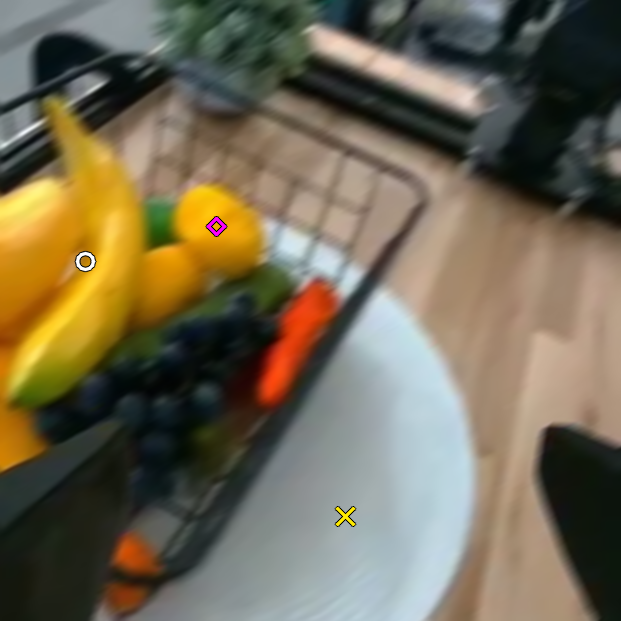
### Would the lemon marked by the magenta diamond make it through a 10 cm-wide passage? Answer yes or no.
Yes

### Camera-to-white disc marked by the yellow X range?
About 35.7 cm

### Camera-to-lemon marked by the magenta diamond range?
About 38.9 cm

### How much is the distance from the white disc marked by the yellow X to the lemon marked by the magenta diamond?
About 18.8 cm

